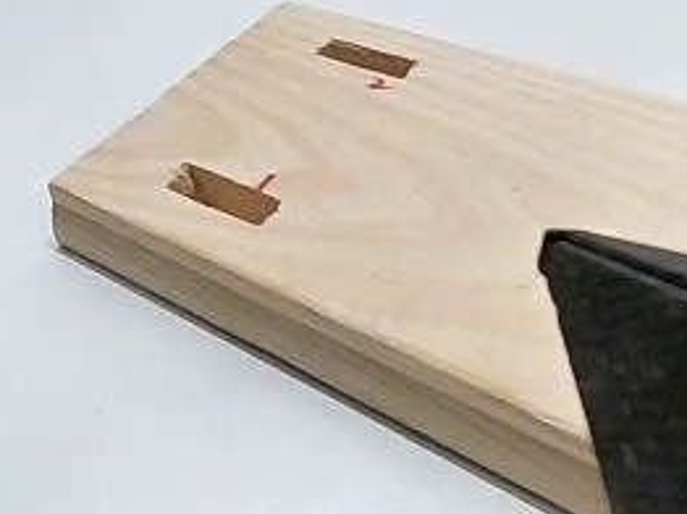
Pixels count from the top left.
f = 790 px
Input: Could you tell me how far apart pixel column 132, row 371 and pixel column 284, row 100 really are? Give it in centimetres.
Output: 10.2 cm
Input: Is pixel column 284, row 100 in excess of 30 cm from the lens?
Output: No
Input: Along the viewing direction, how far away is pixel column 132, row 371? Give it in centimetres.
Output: 21.5 cm
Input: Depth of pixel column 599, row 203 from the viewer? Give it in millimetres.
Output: 224 mm
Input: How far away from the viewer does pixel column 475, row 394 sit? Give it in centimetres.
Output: 18.5 cm
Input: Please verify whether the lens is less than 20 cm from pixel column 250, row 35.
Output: No
